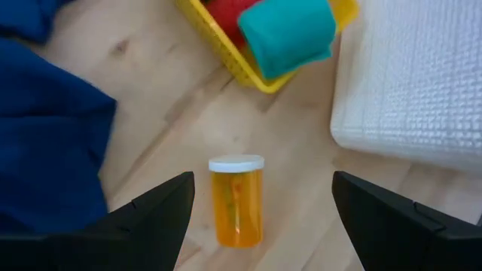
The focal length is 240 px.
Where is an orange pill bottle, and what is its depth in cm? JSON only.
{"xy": [236, 202], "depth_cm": 18.9}
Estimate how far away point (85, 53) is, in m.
0.188
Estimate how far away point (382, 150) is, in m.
0.193
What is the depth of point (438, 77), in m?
0.143
